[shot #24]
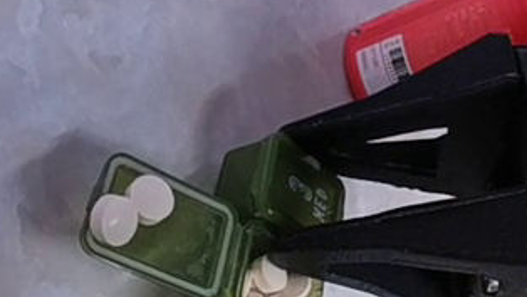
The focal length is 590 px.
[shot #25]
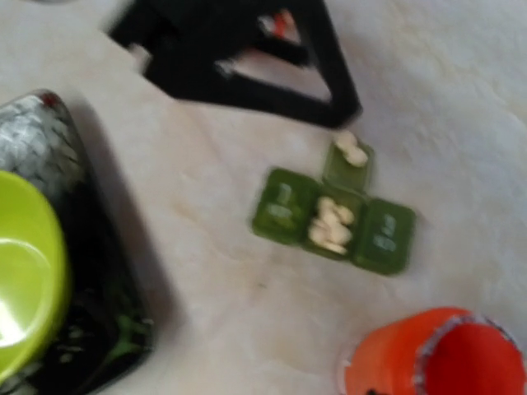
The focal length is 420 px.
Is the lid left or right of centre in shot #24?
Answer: left
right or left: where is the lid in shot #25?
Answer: right
